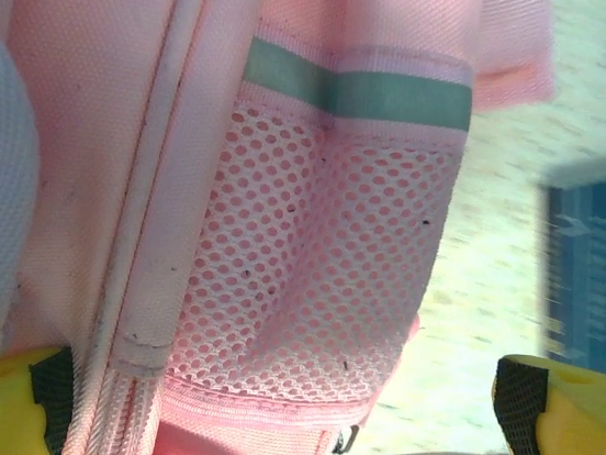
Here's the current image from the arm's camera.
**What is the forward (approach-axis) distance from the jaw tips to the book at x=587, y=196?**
8.1 centimeters.

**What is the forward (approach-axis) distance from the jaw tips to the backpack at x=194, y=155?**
1.7 centimeters.

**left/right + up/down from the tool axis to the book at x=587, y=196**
Right 11.4 centimeters; up 0.7 centimeters.

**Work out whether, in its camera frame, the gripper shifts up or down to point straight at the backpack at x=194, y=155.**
Up.

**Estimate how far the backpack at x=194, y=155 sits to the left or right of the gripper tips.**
Left 1.9 centimeters.

